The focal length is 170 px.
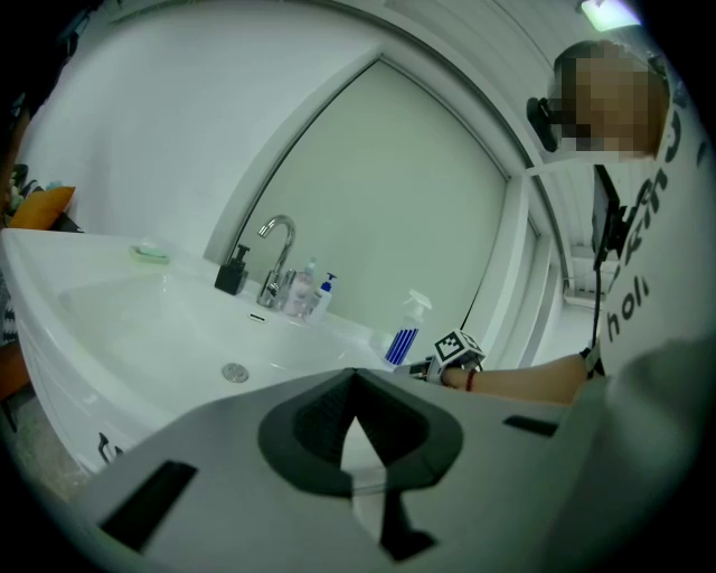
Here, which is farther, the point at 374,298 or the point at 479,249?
the point at 479,249

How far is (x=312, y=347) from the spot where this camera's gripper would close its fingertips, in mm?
411

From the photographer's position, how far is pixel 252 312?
1.370ft

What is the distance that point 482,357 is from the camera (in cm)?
27.4

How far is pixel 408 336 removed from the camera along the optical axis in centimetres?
49.1

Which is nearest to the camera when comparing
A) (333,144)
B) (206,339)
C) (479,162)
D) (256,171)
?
(206,339)

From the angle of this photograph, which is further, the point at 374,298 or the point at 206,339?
the point at 374,298

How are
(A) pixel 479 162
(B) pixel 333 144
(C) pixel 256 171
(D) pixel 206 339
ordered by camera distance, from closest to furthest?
(D) pixel 206 339, (C) pixel 256 171, (B) pixel 333 144, (A) pixel 479 162

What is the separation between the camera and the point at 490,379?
0.223 meters

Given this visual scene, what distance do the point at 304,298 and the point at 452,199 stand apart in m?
1.102

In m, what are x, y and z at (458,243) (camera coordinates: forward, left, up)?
(1.026, -0.700, 0.289)

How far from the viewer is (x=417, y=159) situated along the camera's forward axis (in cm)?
83.2

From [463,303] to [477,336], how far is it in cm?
26.5

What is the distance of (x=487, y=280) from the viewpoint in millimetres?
1152

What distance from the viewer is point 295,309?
1.639 feet

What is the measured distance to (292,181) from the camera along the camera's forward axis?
25.83 inches

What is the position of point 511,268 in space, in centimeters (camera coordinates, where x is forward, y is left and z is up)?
(103.6, -122.4, 13.9)

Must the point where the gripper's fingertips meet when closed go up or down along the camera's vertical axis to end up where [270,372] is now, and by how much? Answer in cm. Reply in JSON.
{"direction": "down", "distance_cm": 17.8}

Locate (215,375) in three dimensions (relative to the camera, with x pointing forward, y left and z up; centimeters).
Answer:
(29.0, 31.5, -20.3)

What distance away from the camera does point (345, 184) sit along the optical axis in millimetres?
731

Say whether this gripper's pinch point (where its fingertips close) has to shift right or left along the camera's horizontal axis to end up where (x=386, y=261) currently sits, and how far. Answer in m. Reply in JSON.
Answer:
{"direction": "right", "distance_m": 0.157}

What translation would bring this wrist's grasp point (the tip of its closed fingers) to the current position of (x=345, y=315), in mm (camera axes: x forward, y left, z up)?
(729, 57, -94)

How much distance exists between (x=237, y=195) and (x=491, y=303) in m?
1.618

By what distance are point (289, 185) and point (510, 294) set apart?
1.673m

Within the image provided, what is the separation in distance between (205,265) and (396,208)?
0.872m

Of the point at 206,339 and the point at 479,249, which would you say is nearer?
the point at 206,339

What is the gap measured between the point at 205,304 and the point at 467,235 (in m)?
1.437
